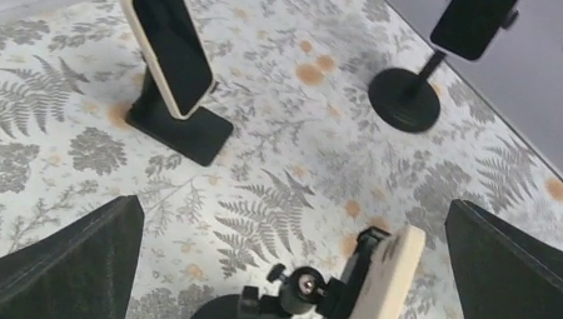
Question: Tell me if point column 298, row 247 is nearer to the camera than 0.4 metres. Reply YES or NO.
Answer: NO

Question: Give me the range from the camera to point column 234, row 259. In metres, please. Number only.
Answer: 0.582

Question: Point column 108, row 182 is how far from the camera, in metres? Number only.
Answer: 0.585

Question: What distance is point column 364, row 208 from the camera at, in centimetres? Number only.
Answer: 66.9

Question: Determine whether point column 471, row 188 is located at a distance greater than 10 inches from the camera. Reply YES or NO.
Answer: YES

